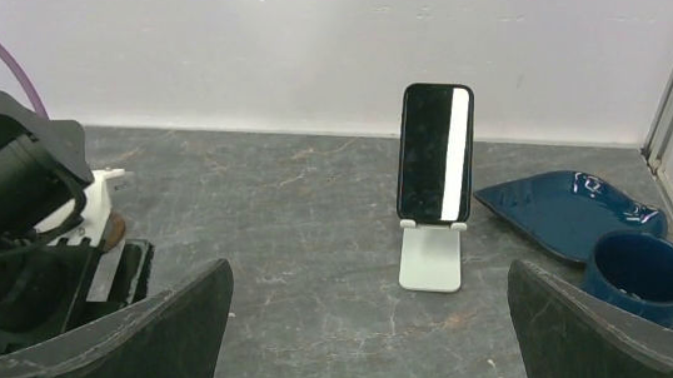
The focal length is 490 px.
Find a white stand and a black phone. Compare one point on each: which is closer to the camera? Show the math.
White stand: pixel (430, 245), depth ≈ 56.5 cm
Black phone: pixel (433, 195), depth ≈ 50.2 cm
Compare the depths: 50.2 < 56.5
Closer: black phone
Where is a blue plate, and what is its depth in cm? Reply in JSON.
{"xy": [564, 208], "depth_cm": 59.2}
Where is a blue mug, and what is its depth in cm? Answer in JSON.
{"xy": [636, 270], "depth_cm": 47.9}
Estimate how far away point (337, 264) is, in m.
0.560
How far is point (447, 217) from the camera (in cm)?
49.5
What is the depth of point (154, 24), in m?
0.729
